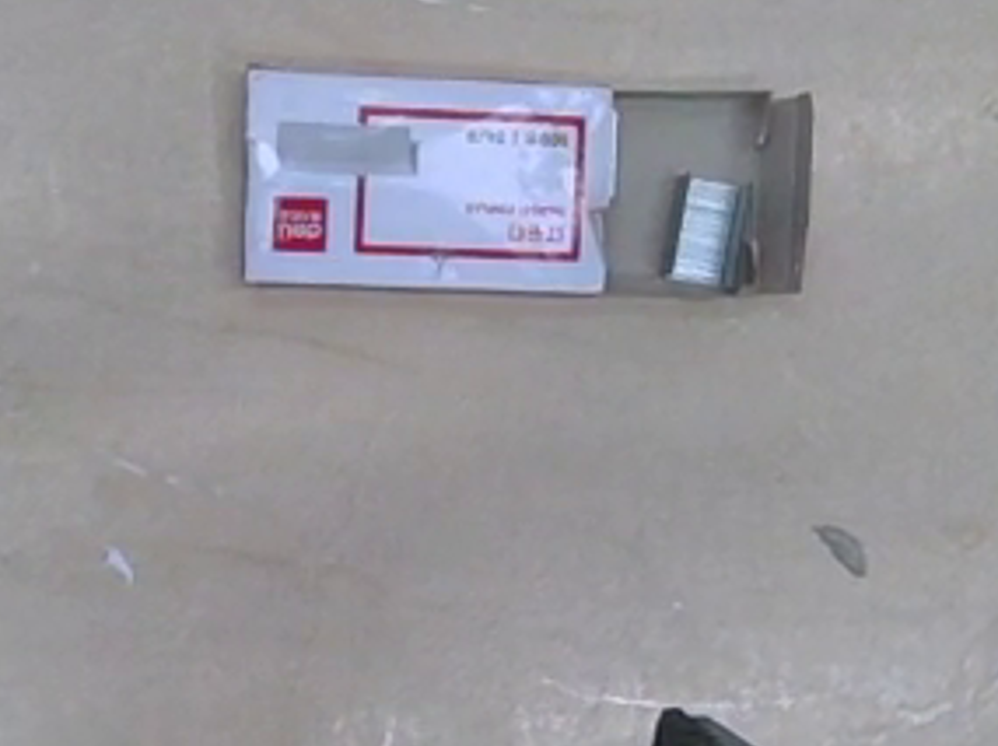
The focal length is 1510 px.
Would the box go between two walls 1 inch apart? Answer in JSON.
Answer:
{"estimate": false}
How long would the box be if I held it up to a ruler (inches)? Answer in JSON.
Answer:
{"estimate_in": 4.2}
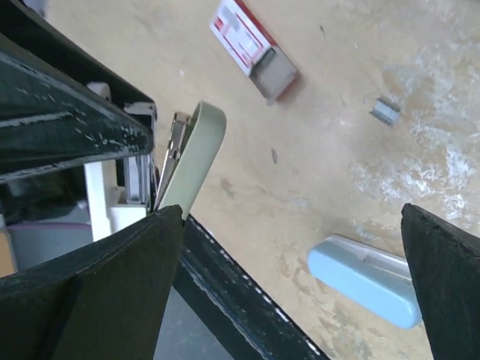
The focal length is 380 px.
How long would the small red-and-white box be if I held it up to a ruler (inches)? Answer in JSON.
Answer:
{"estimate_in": 4.0}
